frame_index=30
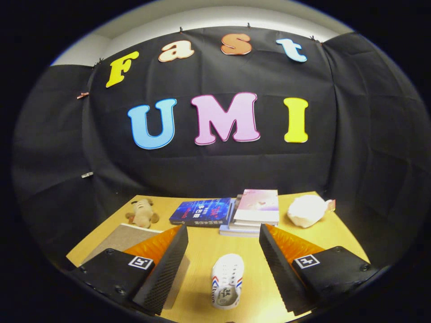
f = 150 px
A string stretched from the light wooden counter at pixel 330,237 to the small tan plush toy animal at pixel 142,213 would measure 32 inches.
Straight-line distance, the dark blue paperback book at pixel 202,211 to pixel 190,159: 15 inches.
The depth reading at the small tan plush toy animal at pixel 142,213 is 24 inches.
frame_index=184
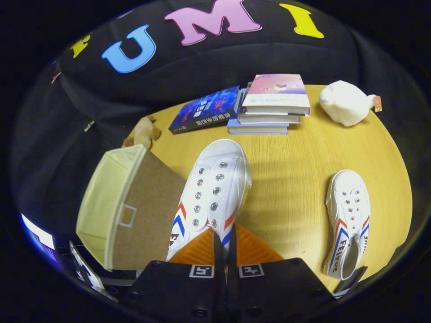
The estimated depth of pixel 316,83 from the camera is 20 inches.
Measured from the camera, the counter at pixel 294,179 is 11 inches away.
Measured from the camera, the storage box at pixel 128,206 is 8 inches away.
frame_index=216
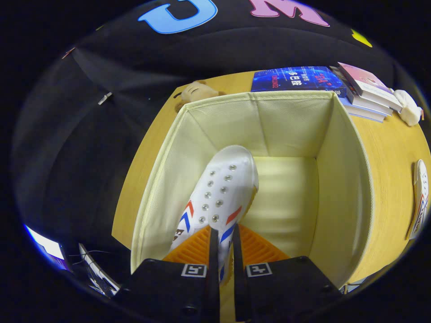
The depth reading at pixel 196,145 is 8 inches.
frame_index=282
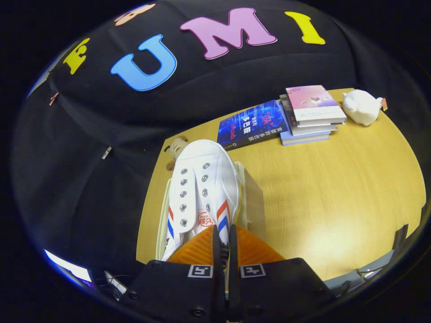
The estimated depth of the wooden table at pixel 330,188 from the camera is 11 inches.
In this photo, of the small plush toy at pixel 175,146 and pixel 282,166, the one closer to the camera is pixel 282,166.
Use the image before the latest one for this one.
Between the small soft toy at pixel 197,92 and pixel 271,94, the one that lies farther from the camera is the small soft toy at pixel 197,92.
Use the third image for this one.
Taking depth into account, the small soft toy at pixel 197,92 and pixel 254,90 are 7 inches apart.
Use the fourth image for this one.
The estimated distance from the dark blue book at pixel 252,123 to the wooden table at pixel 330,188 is 14 inches.
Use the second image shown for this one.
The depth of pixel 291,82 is 14 inches.
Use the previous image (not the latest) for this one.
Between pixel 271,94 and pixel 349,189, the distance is 5 inches.
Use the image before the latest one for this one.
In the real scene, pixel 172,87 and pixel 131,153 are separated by 21 inches, point to point.
